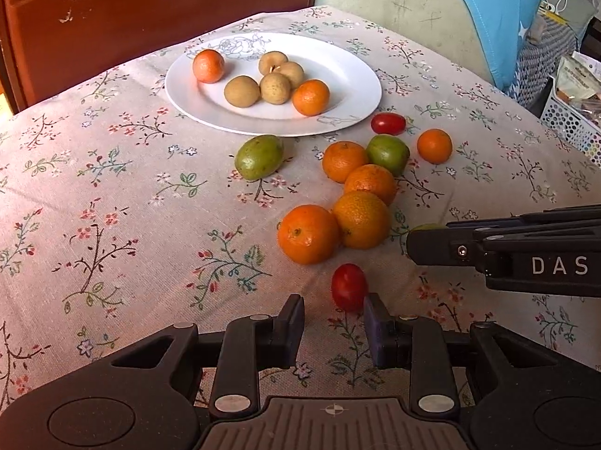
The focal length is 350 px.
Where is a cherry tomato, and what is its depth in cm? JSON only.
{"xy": [349, 286], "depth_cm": 17.5}
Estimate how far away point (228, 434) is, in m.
0.05
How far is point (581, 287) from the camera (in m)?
0.09
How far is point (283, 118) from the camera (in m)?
0.27
